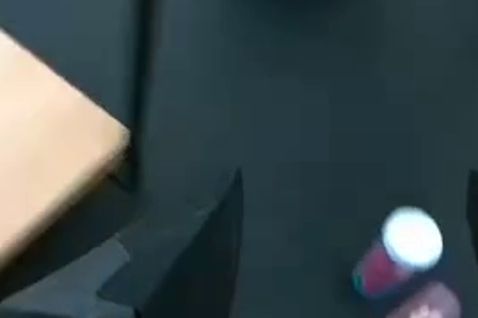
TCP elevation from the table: 20 cm
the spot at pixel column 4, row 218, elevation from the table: 5 cm
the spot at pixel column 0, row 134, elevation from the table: 5 cm
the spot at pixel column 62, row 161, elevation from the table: 4 cm
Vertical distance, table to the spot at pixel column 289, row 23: 0 cm
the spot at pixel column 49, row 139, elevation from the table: 4 cm
